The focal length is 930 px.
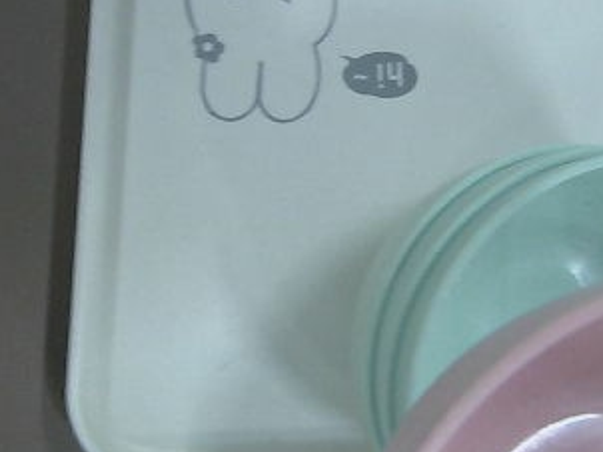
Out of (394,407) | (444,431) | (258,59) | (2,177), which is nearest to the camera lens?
(444,431)

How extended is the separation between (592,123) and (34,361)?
0.223 m

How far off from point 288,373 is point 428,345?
8.4 centimetres

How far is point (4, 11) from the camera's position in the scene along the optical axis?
0.938 feet

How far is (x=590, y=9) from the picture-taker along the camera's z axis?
1.159 ft

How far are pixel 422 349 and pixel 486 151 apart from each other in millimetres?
113

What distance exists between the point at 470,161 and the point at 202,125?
102 millimetres

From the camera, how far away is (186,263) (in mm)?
314

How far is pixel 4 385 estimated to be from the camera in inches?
11.82

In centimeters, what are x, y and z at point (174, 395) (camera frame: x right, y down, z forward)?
(-4.3, 5.7, 31.8)

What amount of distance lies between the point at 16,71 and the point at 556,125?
19.8cm

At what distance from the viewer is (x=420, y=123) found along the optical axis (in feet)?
1.104

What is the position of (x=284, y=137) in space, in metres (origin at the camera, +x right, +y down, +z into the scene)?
(-0.006, -0.031, 0.320)

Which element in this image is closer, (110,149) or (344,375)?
(110,149)

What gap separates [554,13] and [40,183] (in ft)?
0.648

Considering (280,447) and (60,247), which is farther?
(280,447)

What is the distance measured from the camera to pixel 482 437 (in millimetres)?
216

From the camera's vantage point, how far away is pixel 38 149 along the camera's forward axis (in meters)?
0.294

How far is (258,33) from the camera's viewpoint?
313 mm

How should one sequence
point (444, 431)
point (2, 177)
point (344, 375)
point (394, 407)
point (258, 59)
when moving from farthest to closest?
point (344, 375) > point (258, 59) > point (2, 177) > point (394, 407) > point (444, 431)

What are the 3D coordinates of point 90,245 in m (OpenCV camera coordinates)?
(-0.068, 0.006, 0.300)

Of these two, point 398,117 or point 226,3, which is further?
point 398,117

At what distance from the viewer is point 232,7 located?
0.309m
